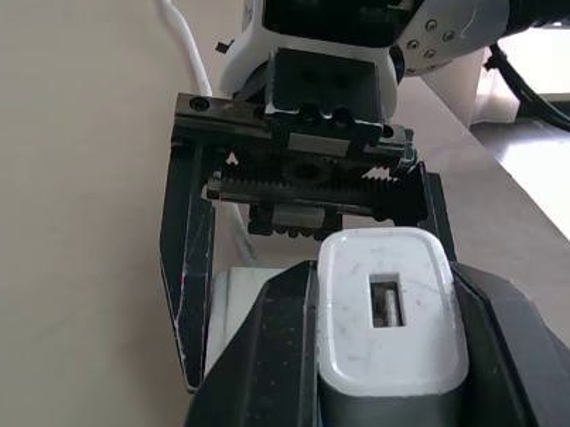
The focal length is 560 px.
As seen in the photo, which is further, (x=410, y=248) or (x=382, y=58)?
(x=382, y=58)

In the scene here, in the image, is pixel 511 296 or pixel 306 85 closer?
pixel 511 296

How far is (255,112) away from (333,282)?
0.09 m

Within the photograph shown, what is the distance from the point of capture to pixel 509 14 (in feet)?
0.84

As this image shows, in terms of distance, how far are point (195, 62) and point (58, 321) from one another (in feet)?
0.77

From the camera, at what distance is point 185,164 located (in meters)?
0.17

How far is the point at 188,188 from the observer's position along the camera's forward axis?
16.1 centimetres

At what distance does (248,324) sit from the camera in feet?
0.26

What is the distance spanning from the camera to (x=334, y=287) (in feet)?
0.29

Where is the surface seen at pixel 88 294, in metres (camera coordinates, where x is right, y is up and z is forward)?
(-0.072, -0.030, 0.209)

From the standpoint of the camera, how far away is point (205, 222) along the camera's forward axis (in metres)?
0.16

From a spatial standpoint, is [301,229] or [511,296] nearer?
[511,296]

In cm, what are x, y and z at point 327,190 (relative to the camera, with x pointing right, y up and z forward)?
(1.4, 0.8, 18.8)

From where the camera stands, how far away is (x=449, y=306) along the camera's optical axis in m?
0.09

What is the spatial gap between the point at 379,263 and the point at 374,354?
0.065ft

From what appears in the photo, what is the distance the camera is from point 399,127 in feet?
0.59

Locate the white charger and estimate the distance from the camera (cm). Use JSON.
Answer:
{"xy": [391, 378], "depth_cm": 7.6}
